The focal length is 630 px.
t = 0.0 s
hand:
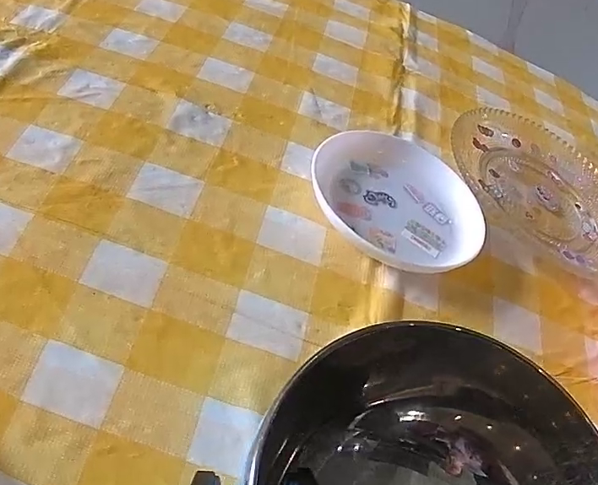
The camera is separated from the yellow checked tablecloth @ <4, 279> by 0.222 m.
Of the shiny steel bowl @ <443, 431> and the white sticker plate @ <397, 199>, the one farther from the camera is the white sticker plate.
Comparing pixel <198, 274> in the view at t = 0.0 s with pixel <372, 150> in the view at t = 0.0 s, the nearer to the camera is pixel <198, 274> in the view at t = 0.0 s.
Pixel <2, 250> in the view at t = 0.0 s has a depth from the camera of 0.230 m.
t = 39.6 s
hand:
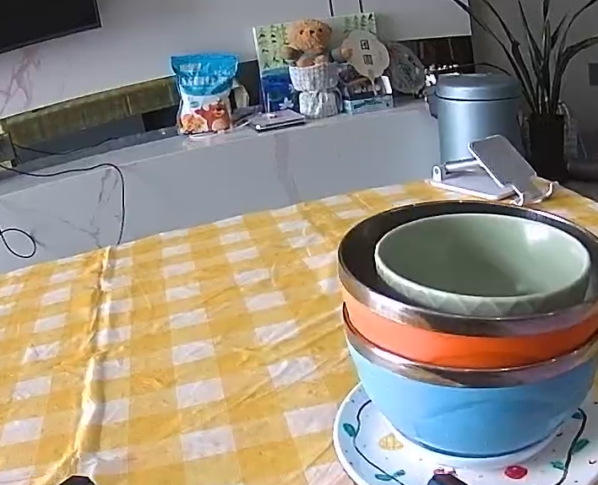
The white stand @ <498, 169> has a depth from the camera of 0.640 m.
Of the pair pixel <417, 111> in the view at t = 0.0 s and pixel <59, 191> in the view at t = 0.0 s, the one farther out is pixel <417, 111> in the view at t = 0.0 s.
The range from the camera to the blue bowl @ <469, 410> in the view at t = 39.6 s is 0.231 m.
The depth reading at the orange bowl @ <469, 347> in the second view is 0.222 m.
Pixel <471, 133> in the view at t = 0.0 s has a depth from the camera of 0.391 m.
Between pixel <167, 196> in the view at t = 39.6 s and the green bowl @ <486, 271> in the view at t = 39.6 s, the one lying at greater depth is pixel <167, 196> in the view at t = 39.6 s.
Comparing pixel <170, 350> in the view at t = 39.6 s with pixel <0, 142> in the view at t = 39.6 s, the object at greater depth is pixel <0, 142> in the view at t = 39.6 s.
